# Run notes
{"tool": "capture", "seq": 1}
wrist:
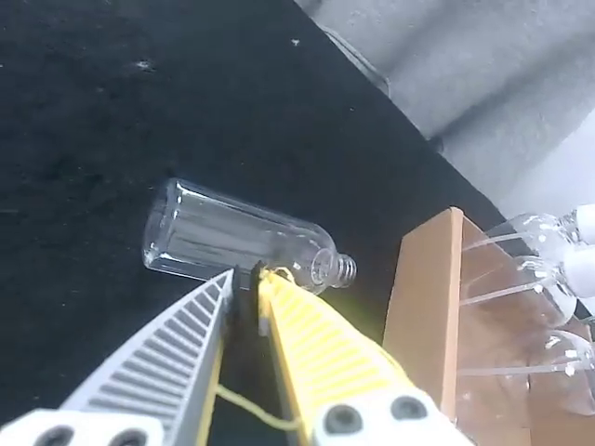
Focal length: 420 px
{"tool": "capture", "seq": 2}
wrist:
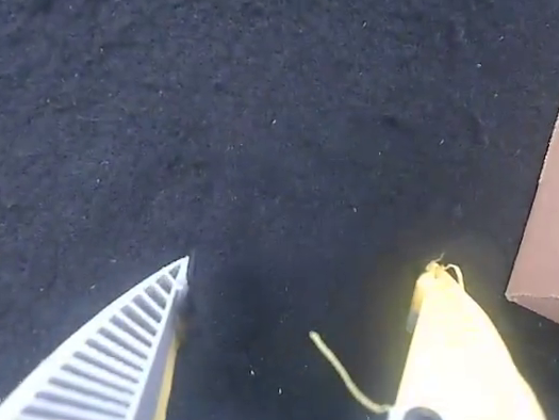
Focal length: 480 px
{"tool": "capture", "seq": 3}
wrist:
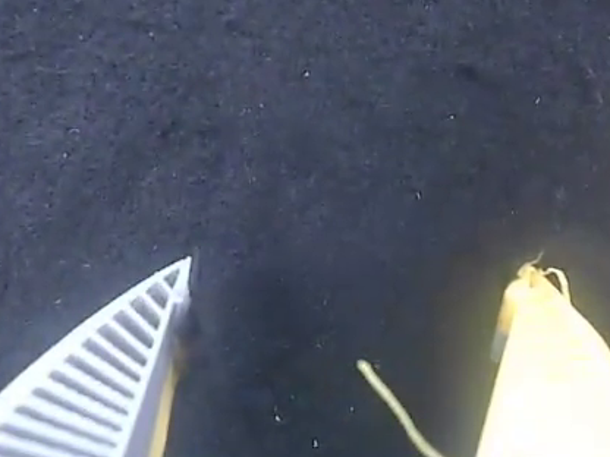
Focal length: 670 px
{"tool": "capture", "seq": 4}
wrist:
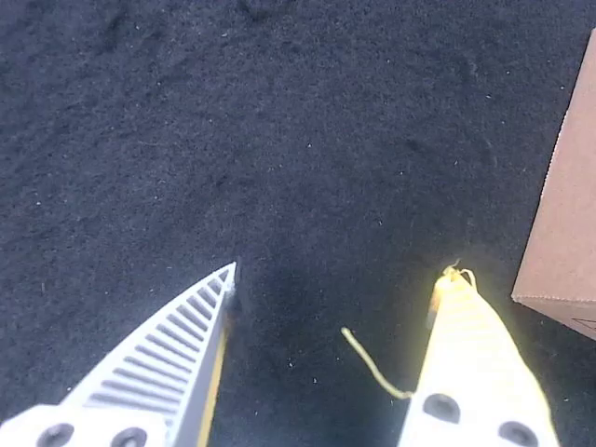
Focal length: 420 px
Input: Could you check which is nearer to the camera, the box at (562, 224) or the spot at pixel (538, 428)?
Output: The spot at pixel (538, 428) is closest.
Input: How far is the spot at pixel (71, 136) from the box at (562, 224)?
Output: They're about 20.7cm apart.
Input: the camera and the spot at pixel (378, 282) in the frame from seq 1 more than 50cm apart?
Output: no
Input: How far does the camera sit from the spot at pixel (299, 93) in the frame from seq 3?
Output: The camera is 18.1cm from the spot at pixel (299, 93) in the frame from seq 3.
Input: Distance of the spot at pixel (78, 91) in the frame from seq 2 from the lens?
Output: The depth is 16.6cm.
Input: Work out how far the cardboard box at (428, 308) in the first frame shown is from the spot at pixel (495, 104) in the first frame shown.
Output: 39.1cm
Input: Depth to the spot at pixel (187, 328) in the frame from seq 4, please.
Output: It's 10.4cm away.
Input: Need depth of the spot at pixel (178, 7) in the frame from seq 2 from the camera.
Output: 18.0cm.
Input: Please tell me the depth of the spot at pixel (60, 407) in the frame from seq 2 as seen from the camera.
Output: About 8.1cm.
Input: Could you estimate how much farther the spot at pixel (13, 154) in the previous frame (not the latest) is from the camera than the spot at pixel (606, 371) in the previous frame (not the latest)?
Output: Looks like 5.9cm.
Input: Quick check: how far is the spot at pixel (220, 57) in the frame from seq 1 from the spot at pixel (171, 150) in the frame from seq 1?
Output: Straight line: 10.8cm.
